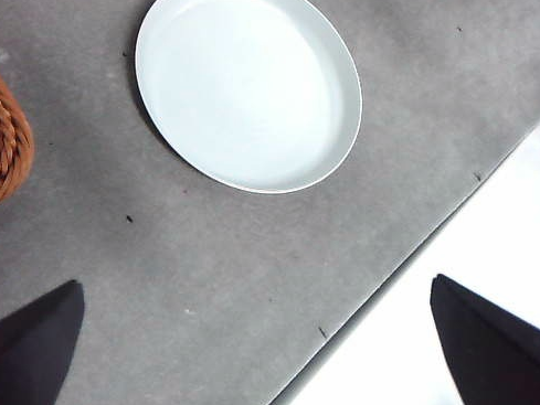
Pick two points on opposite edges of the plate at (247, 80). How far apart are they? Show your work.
True size: about 18.9 cm
Opposite edges: (145, 14), (350, 150)
Apparent size = sqrt((350 - 145)^2 + (150 - 14)^2) = 246 px
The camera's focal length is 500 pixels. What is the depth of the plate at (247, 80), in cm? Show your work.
Distance from the camera = focal length * true size / apparent size = 500 * 18.9 / 246 = 38.4 cm
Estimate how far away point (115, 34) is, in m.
0.371
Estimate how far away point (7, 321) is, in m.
0.099
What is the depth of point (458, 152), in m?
0.471
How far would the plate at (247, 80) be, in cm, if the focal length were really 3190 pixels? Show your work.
Distance from the camera = focal length * true size / apparent size = 3190 * 18.9 / 246 = 245.1 cm
